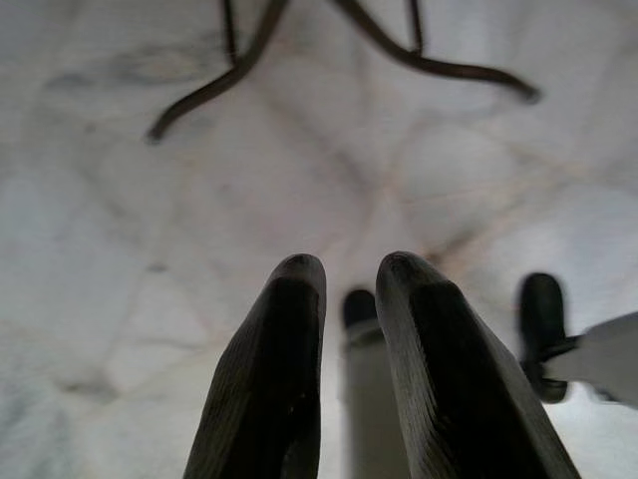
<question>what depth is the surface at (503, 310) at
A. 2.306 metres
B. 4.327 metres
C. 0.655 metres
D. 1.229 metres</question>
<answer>C</answer>
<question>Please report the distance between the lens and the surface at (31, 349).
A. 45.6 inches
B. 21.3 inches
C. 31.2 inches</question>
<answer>C</answer>
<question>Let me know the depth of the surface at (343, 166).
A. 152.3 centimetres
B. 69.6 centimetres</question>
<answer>B</answer>
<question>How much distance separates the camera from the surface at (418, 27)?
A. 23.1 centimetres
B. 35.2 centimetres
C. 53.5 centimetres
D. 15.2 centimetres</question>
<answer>C</answer>
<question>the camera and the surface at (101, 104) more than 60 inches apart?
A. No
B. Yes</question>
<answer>A</answer>
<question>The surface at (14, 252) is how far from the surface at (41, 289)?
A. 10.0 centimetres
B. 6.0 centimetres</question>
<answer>A</answer>
